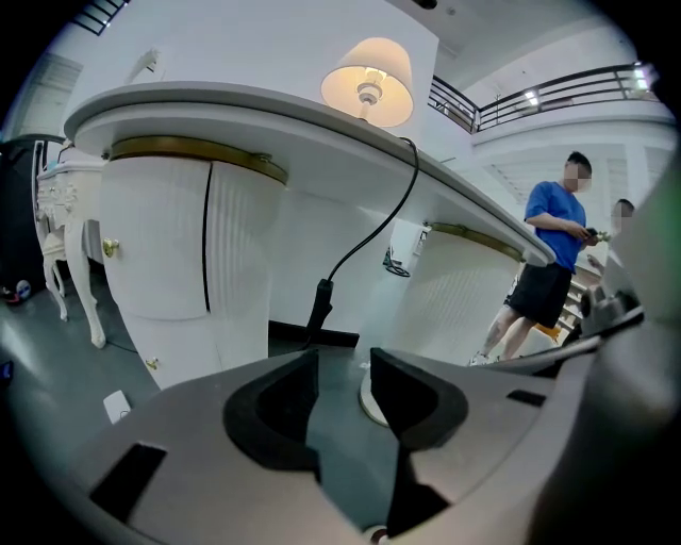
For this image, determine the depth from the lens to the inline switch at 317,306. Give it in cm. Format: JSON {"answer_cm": 15.5}
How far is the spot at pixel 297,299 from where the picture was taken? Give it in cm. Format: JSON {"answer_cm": 75.9}
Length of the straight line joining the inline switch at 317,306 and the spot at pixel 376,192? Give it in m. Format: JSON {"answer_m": 0.257}
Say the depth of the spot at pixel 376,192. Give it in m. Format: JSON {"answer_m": 0.298}
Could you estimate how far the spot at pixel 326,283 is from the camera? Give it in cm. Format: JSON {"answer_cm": 15.6}
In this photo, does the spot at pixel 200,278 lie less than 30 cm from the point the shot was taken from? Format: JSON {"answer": true}
